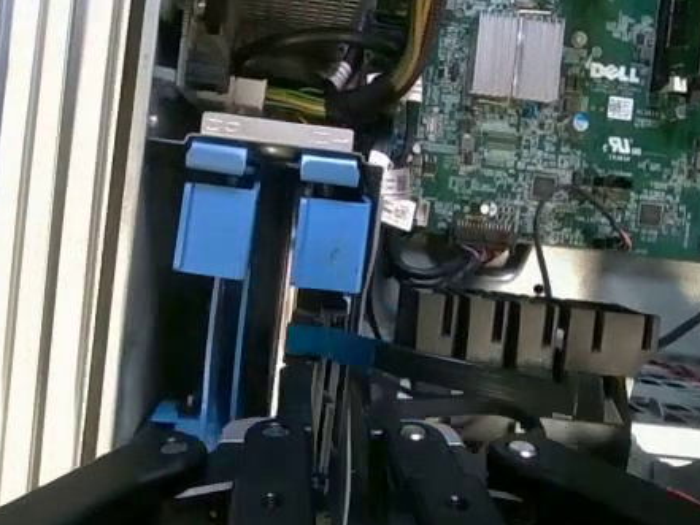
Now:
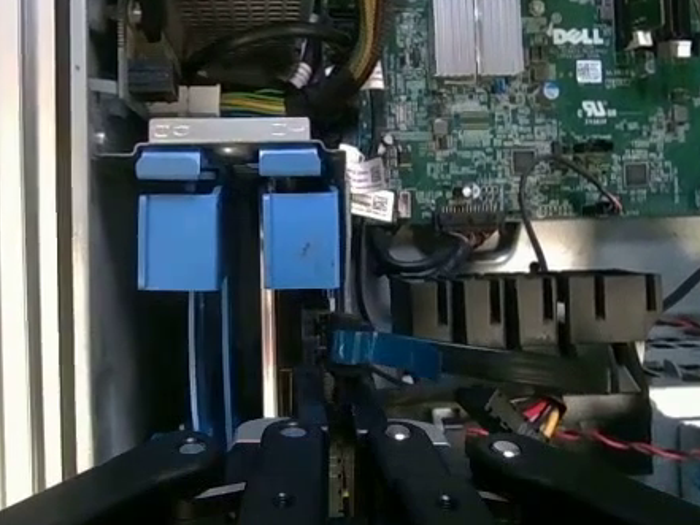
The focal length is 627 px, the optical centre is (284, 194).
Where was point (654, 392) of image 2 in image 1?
[636, 427]
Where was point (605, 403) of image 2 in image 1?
[587, 431]
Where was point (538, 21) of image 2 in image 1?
[579, 52]
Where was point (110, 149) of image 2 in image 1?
[162, 134]
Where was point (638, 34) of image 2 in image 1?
[675, 79]
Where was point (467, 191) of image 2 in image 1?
[485, 208]
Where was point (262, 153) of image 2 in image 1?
[306, 158]
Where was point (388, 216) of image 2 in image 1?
[407, 225]
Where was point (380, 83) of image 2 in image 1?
[418, 95]
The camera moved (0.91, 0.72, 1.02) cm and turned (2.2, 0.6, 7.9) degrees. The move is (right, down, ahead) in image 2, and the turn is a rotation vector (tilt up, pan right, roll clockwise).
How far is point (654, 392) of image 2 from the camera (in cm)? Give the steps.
Match in image 1: (636, 427)
Lens distortion: small
With the camera's turn undone = (636, 427) rotated by (-2.2, -0.6, -7.9) degrees = (663, 402)
Parallax in y = 402 − 392 = 10 px
Pixels from centre = 402 − 194 = 208 px
Depth = (focal length × move down − pixels from centre × move ahead) ÷ parallax = (627 × 0.72 − 208 × 1.02) ÷ 10 = (451.44 − 212.16) ÷ 10 = 239.28 ÷ 10 = 23.9 cm
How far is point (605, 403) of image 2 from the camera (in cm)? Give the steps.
Match in image 1: (587, 431)
Lens distortion: small
With the camera's turn undone = (587, 431) rotated by (-2.2, -0.6, -7.9) degrees = (615, 413)
Parallax in x = 615 − 605 = 10 px
Pixels from centre = 615 − 284 = 331 px
Depth = (focal length × move right − pixels from centre × move ahead) ÷ parallax = (627 × 0.91 − 331 × 1.02) ÷ 10 = (570.57 − 337.62) ÷ 10 = 232.95 ÷ 10 = 23.3 cm
